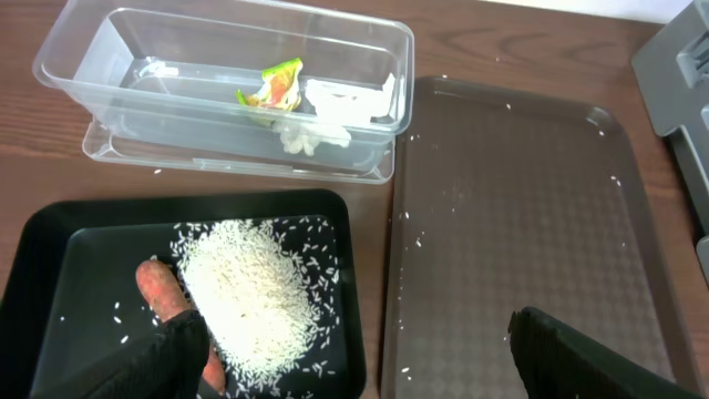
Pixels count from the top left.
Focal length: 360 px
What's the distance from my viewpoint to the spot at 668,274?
384 mm
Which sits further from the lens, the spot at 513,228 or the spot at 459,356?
the spot at 513,228
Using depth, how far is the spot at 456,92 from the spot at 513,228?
193 mm
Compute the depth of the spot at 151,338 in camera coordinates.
73 mm
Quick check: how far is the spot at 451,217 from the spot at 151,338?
349 mm
